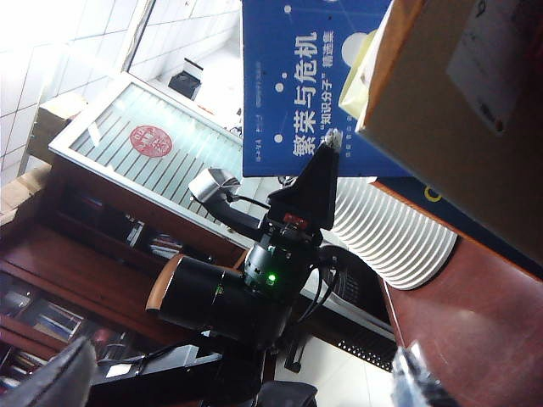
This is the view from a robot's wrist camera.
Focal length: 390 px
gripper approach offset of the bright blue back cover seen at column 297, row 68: 26.6 cm.
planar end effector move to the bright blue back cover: Right by 2.8 cm, up by 5.4 cm.
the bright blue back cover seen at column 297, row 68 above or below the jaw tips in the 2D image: Above.
